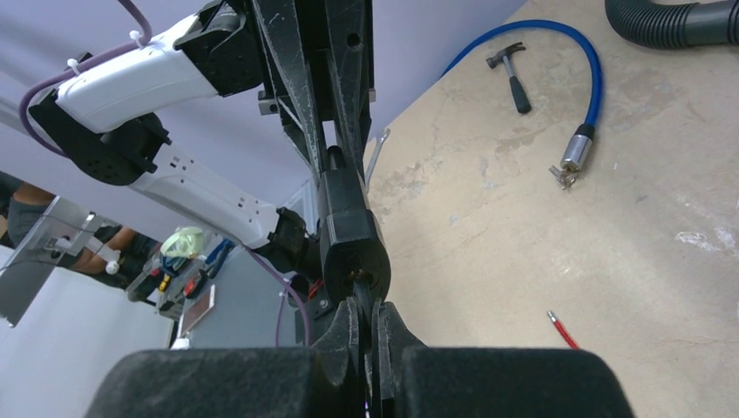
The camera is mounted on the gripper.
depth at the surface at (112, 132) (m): 0.421
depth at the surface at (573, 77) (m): 0.534
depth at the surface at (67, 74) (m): 0.387
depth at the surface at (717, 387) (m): 0.288
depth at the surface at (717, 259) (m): 0.326
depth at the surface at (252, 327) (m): 0.772
